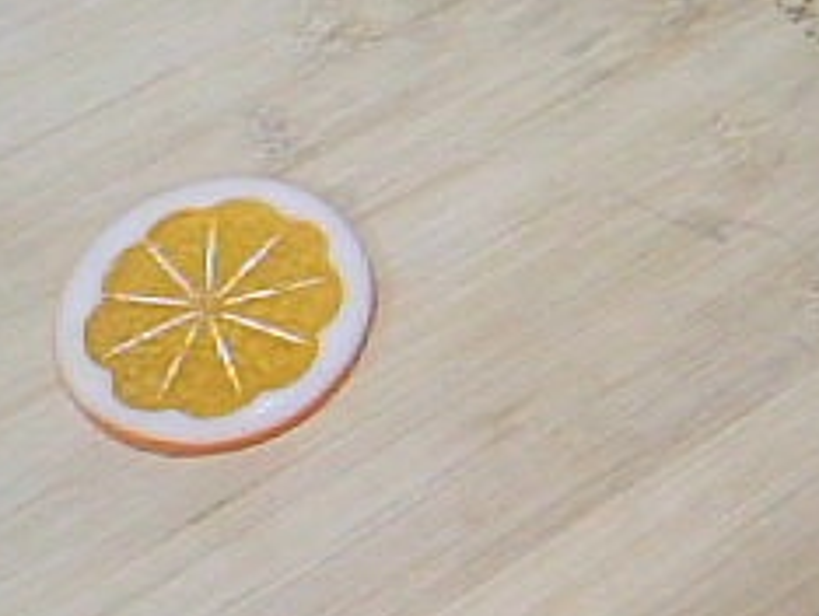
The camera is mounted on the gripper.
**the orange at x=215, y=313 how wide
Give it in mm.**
approximately 56 mm

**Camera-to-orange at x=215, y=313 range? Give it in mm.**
approximately 306 mm

